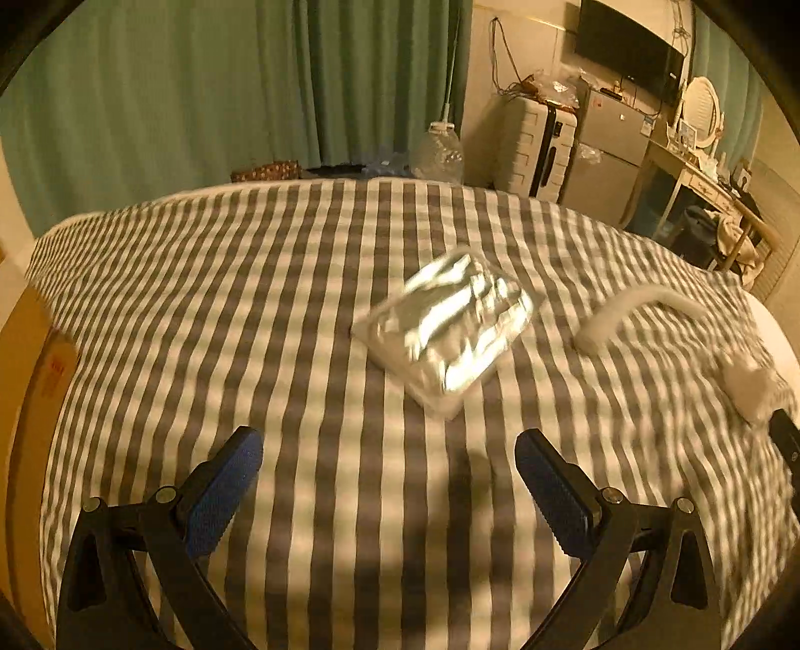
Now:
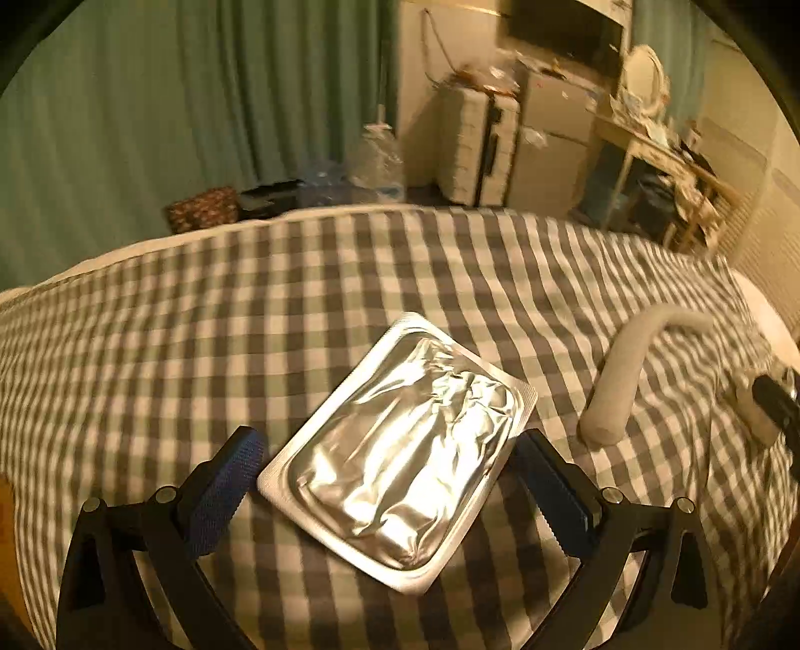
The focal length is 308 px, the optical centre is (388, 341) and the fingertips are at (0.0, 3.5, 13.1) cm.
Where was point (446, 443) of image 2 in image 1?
[474, 314]
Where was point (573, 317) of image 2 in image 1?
[578, 275]
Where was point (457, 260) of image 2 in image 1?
[497, 223]
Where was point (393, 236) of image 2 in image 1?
[455, 201]
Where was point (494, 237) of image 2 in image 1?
[525, 213]
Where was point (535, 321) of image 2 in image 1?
[547, 271]
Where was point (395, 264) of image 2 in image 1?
[454, 219]
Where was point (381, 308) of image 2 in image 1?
[442, 241]
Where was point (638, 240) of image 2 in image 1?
[649, 241]
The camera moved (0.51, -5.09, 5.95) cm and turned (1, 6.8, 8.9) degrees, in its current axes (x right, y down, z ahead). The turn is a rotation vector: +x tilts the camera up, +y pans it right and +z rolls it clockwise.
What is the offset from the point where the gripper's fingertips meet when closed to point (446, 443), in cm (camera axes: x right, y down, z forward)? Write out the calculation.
In image 1: (474, 314)
Lens distortion: small
Corrected for the turn = (474, 314) rotated by (-1, -6.8, -8.9) degrees = (431, 310)
Shift in y = 310 − 443 = -133 px
Pixels from centre = 310 − 341 = -31 px
Depth = (focal length × move down − pixels from centre × move ahead) / shift = (308 × (-5.09) − (-31) × 5.95) / (-133) = (-1567.72 − (-184.45)) / (-133) = -1383.27 / (-133) = 10.4 cm
Right of the camera ≈ 2.1 cm
Down from the camera ≈ 3.7 cm
From the fingertips = (right, down, depth) − fingertips = (2.1, 3.7, 10.4) − (0.0, 3.5, 13.1) = (2.1, 0.2, -2.7) cm
Between the fingers? maybe
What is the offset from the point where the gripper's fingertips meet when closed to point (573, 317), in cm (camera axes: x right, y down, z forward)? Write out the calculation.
In image 1: (578, 275)
Lens distortion: too large to triangulate
Depth ≈ 14.4 cm
Right of the camera ≈ 10.0 cm
Down from the camera ≈ -1.3 cm
From the fingertips = (right, down, depth) − fingertips = (10.0, -1.3, 14.4) − (0.0, 3.5, 13.1) = (10.0, -4.8, 1.3) cm
Between the fingers? no
